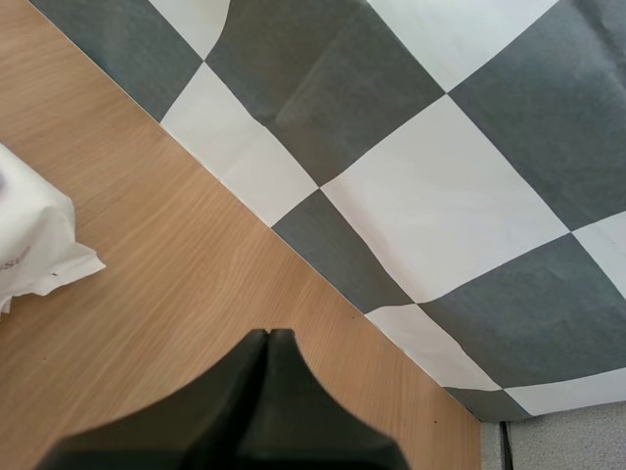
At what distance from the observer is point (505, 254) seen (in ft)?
1.077

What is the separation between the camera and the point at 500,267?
1.109ft

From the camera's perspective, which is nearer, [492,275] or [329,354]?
[492,275]

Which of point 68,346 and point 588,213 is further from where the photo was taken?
point 588,213

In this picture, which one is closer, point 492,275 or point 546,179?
point 546,179

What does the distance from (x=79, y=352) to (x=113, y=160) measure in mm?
168

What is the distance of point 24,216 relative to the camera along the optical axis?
0.663ft

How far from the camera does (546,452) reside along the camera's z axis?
0.444 meters

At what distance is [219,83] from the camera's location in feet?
1.132

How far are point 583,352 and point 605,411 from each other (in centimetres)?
11.6

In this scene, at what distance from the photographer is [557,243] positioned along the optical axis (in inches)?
12.13

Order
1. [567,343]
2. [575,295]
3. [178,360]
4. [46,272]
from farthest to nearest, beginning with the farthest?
1. [567,343]
2. [575,295]
3. [178,360]
4. [46,272]

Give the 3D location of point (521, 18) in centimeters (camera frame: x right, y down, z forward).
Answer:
(12.0, -12.8, 21.7)

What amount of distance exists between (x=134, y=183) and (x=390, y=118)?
0.227 m

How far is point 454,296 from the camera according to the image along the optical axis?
37.4 centimetres

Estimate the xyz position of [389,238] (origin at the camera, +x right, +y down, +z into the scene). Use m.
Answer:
(0.071, -0.001, 0.362)

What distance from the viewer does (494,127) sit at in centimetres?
25.9

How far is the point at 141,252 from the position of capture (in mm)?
311

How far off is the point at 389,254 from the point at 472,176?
0.380ft

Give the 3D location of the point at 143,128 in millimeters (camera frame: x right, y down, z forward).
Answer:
(-168, -108, 368)

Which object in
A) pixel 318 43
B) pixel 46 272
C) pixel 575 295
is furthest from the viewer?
pixel 575 295

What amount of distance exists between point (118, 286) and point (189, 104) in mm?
186

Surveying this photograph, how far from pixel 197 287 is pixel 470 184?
243 mm
